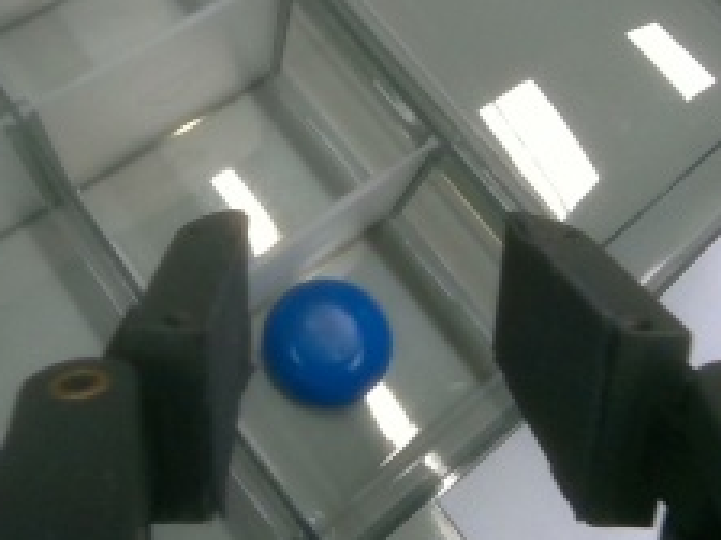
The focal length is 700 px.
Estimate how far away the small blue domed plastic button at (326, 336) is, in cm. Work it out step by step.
Actual size ≈ 2.7 cm
Edge pixels: (326, 281), (326, 406)
Size in the image = 406 − 281 = 125 px
Depth = focal length × actual size ÷ size in the image = 700 × 2.7 ÷ 125 = 15.1 cm
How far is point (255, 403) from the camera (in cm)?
15.3
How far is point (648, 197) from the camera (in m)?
0.181
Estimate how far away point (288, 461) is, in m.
0.150
